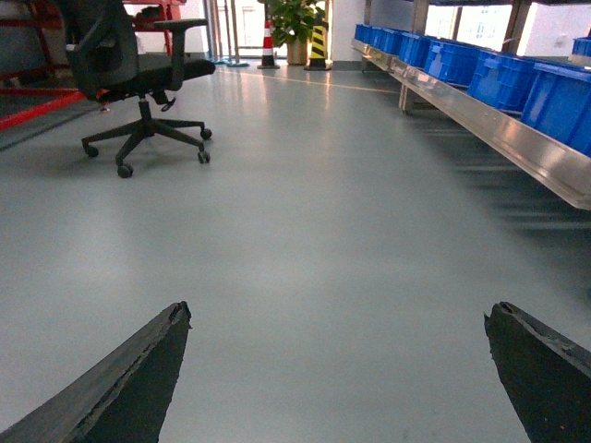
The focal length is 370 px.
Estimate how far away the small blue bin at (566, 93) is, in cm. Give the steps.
True size: about 18.1 cm
Edges: (555, 138), (574, 66)
Size in the image = sqrt((574 - 555)^2 + (138 - 66)^2) = 74 px
Depth = focal length * true size / size in the image = 370 * 18.1 / 74 = 90.5 cm
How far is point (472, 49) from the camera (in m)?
1.522
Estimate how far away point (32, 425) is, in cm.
6.1
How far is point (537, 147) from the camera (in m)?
0.945
